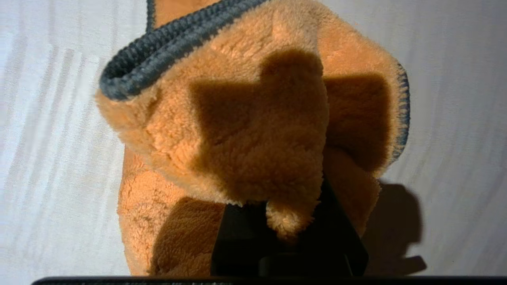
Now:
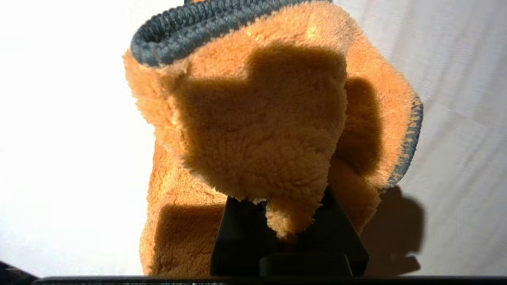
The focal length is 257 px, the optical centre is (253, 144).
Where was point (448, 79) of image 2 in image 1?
hidden
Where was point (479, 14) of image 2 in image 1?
[397, 42]
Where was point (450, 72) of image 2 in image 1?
hidden
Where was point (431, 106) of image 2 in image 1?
hidden
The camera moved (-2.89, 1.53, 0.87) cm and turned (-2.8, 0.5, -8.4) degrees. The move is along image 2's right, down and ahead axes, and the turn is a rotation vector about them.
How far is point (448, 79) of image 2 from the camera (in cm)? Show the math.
Same point in image 1: hidden, so can't triangulate
Depth by eye ~ 13.3 cm
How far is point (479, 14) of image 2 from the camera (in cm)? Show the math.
Same point in image 1: (397, 42)
Lens distortion: small
Without the rotation = (397, 42) rotated by (2.8, -0.5, 8.4) degrees = (411, 50)
Parallax in x = 411 - 479 = -68 px
Pixels from centre = 411 - 253 = 158 px
Depth = (focal length * move right - pixels from centre * move ahead) / parallax = (257 * (-2.89) - 158 * 0.87) / (-68) = (-742.73 - 137.46) / (-68) = -880.19 / (-68) = 12.9 cm
